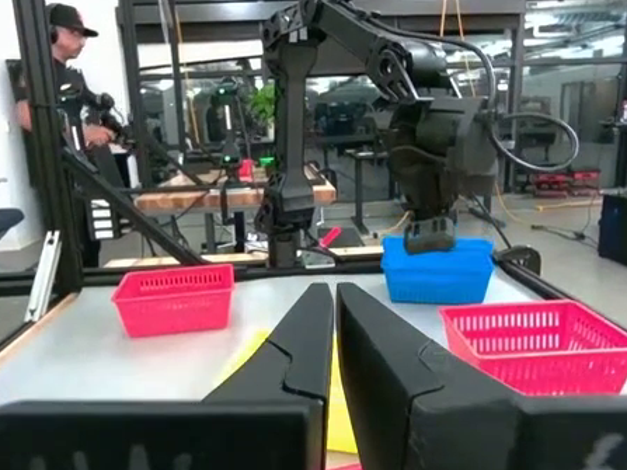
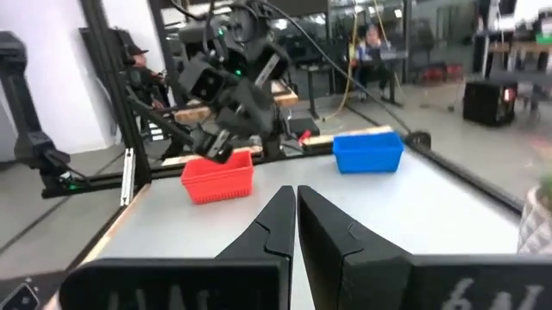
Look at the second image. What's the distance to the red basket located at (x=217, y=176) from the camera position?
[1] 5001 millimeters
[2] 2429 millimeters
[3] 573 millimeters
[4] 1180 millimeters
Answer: 3
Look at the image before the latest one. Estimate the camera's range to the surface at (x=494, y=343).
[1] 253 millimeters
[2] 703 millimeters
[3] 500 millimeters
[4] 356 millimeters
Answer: 3
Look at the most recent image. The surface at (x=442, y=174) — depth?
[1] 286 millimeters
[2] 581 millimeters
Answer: 2
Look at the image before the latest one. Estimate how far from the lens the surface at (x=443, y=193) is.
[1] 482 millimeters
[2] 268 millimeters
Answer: 1
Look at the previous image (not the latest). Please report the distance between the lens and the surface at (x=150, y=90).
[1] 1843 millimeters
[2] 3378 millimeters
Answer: 2
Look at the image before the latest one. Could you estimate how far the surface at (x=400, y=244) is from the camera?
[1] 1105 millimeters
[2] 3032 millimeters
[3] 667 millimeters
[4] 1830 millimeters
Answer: 3
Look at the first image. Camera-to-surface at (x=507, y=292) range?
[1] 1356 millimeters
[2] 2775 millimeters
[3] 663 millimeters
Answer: 3
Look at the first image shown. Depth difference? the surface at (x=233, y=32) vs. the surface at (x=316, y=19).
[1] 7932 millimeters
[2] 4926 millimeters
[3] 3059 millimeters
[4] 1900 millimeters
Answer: 3
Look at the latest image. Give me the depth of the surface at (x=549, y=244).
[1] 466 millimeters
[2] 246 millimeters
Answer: 2
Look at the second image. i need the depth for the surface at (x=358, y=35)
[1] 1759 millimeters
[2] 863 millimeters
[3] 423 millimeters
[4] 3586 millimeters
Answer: 4
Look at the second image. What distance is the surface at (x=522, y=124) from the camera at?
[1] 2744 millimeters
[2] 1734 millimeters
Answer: 1
